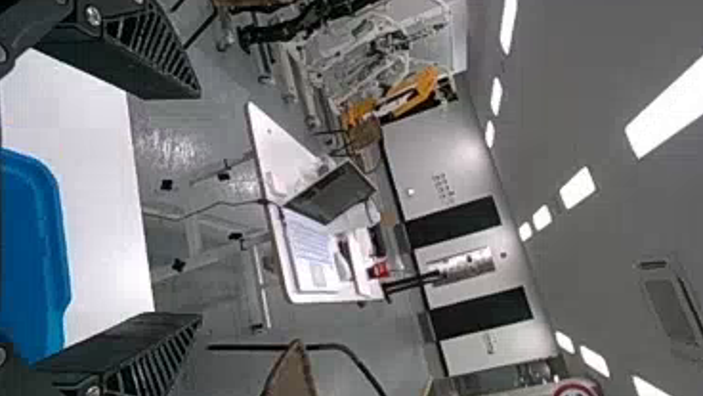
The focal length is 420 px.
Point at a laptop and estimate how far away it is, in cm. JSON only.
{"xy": [342, 188], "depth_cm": 129.8}
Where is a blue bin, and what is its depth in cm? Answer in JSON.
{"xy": [33, 286], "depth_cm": 31.6}
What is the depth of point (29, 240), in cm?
32.5
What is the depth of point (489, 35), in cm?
641.5
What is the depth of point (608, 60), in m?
3.416
